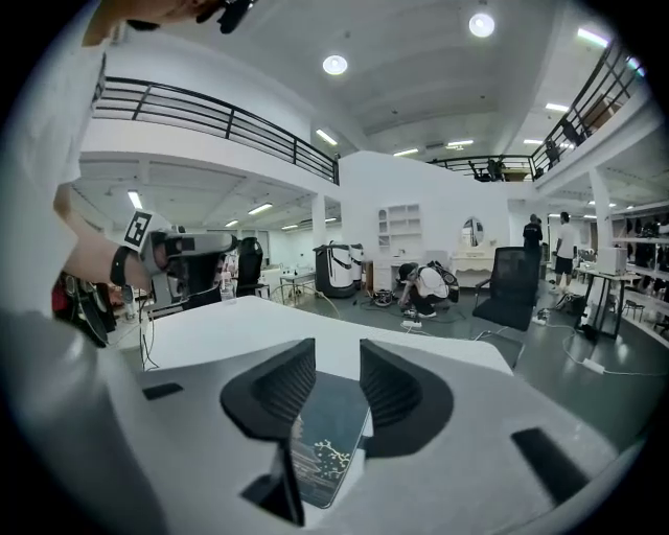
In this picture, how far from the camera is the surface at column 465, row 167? 3.88 m
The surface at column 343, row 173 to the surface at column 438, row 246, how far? 3.07 m
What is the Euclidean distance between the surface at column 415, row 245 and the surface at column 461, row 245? 0.97 m
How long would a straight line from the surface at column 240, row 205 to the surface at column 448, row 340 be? 5.41 m
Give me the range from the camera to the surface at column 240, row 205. 4.23 m
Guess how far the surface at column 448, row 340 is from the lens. 0.35 m
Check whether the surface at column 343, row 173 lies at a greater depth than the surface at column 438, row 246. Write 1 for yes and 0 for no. 1
